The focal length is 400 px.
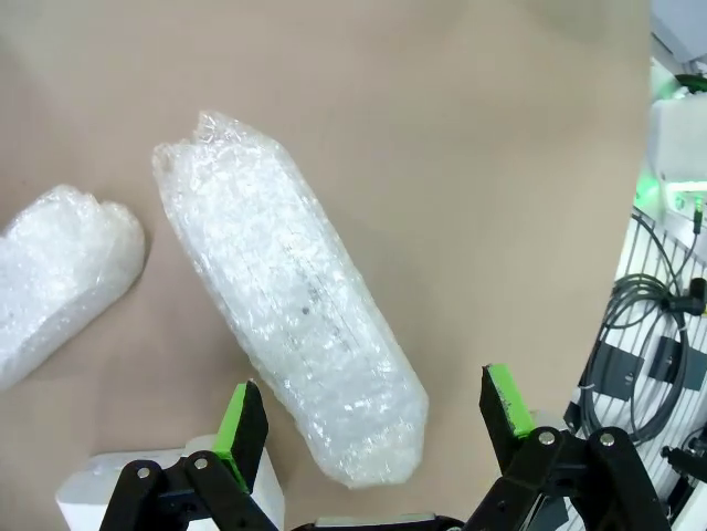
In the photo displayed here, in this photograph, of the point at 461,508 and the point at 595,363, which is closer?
the point at 461,508

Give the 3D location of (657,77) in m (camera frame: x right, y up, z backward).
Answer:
(0.431, 0.269, -0.395)

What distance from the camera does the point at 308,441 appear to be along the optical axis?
16.0 centimetres

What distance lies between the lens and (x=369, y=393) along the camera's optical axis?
15.7cm

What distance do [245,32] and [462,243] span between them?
19.2 cm

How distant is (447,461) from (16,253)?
0.940 feet

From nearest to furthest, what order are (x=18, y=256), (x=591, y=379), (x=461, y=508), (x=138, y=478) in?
(x=138, y=478)
(x=18, y=256)
(x=461, y=508)
(x=591, y=379)

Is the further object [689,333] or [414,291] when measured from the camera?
[689,333]

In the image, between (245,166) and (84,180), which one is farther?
(84,180)

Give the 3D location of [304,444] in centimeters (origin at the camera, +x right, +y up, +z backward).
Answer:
(-3.1, -11.2, -23.9)

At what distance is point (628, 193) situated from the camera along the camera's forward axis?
0.832 ft

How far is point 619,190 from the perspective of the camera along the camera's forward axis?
253 mm

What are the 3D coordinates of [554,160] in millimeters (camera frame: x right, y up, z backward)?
(139, 75, -245)

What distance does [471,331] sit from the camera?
246mm

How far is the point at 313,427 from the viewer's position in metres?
0.16

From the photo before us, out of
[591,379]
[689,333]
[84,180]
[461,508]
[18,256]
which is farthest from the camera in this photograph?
[689,333]

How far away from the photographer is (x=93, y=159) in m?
0.21

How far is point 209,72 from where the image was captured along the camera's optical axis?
21.5 centimetres

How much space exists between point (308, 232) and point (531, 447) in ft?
0.35

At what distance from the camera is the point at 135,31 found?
0.21 meters

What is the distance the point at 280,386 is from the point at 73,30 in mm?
281

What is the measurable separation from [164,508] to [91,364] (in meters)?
0.18

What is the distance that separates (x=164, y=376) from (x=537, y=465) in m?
0.22
